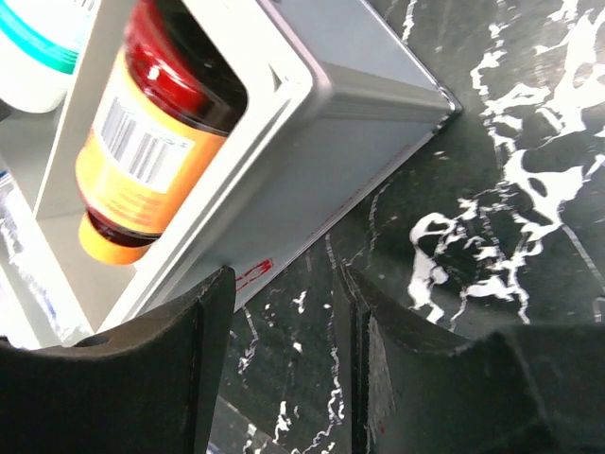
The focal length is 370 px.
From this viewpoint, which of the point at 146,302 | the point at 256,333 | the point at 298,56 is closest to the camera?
the point at 298,56

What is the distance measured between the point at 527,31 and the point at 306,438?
0.271 metres

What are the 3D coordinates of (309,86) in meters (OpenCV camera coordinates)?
(0.001, -0.029, 0.075)

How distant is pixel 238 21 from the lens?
0.078 meters

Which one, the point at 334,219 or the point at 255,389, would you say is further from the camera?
the point at 255,389

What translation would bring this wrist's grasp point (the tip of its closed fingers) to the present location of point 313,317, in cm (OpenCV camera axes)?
(1.5, 3.8, 8.8)

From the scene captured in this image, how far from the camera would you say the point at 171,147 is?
0.329ft

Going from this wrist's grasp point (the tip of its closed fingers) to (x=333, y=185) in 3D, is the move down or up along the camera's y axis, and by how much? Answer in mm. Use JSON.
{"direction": "up", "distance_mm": 34}

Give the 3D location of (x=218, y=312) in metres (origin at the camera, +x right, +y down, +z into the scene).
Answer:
(-0.027, 0.026, 0.119)

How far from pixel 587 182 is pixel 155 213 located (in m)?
0.158

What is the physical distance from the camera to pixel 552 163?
146 millimetres

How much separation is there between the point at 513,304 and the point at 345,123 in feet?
0.402

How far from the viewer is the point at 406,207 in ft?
0.610

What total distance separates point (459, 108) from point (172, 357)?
0.495ft

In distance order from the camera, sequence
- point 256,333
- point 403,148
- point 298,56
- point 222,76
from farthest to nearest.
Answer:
point 256,333 > point 403,148 > point 222,76 > point 298,56

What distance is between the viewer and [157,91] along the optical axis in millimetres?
93

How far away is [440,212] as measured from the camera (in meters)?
0.176

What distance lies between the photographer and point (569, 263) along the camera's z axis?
0.150 meters

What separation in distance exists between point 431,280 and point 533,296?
44 millimetres

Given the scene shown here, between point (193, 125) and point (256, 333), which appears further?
point (256, 333)

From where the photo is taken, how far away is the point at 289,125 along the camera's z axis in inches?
3.22

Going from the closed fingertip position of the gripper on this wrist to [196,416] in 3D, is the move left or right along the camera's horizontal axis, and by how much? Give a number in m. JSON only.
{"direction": "left", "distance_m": 0.019}

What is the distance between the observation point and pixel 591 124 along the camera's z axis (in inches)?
5.38

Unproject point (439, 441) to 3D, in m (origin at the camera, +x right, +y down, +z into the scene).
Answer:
(0.020, 0.031, 0.054)

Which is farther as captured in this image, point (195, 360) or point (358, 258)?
point (358, 258)

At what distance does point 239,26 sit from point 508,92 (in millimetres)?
121

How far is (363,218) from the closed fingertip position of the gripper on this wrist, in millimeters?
70
